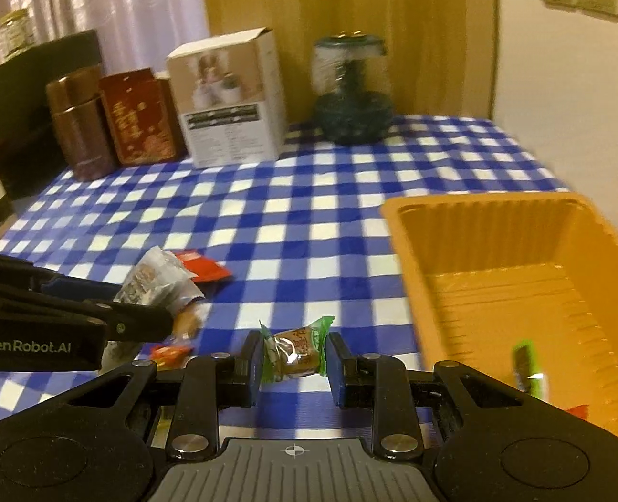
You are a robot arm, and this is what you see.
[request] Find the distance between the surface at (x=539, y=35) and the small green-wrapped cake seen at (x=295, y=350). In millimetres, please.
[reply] I get 567 millimeters.
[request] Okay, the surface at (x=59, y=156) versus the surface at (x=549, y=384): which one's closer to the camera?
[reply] Looks like the surface at (x=549, y=384).
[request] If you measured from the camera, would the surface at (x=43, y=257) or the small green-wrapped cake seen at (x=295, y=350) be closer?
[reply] The small green-wrapped cake seen at (x=295, y=350) is nearer the lens.
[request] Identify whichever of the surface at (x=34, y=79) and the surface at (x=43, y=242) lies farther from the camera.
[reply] The surface at (x=34, y=79) is the more distant one.
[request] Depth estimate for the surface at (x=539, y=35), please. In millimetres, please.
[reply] The surface at (x=539, y=35) sits about 382 millimeters away.
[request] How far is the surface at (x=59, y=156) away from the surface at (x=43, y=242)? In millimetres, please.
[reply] approx 453 millimeters
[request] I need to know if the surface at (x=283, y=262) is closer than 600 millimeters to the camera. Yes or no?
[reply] yes
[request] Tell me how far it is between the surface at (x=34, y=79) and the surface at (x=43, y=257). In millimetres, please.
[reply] Best guess: 535 millimeters.
